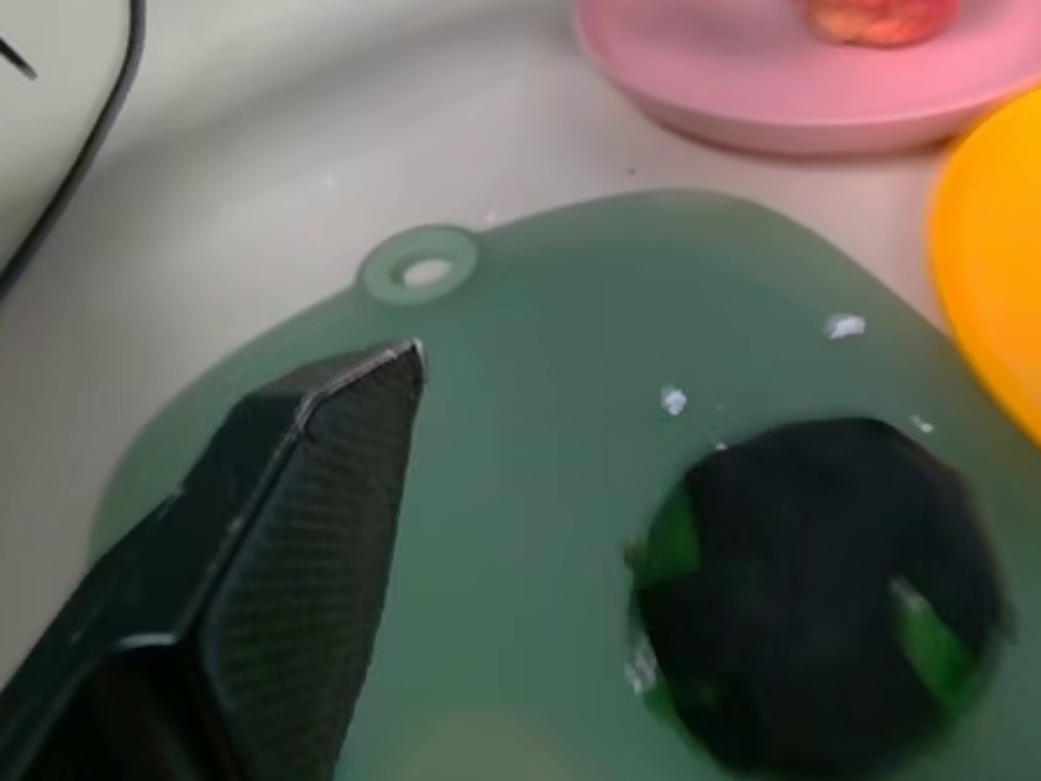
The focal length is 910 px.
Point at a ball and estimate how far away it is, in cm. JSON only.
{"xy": [825, 604], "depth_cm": 14.2}
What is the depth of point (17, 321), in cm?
28.4
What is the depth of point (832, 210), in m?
0.28
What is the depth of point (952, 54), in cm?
33.0
